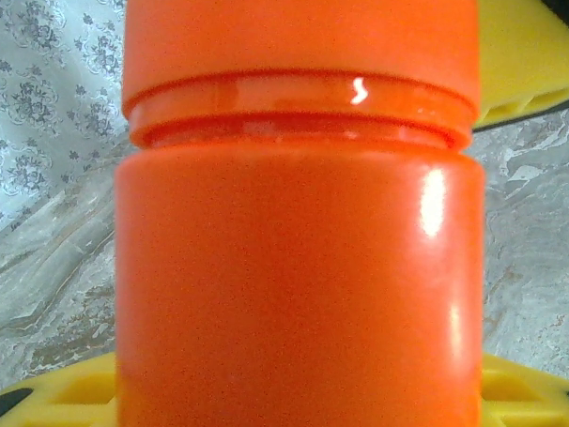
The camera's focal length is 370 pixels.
<question>camera distance: pixel (x=392, y=23) less than pixel (x=38, y=319)? True or false?</question>
<answer>True.</answer>
<question>Depth of the bottle at (x=300, y=270) from the viewer (millimeters)?</question>
<answer>47 millimeters.</answer>
<question>Which is further off, pixel (x=281, y=243) or pixel (x=0, y=173)?</question>
<answer>Pixel (x=0, y=173).</answer>
<question>In terms of distance from the camera, by what margin does pixel (x=559, y=6) exceed pixel (x=88, y=397) (millimeters)?</question>
<answer>22 millimeters.</answer>
<question>Work out how far pixel (x=123, y=238) is from the camera's viewpoint. I need it in millimeters.</question>
<answer>56 millimeters.</answer>
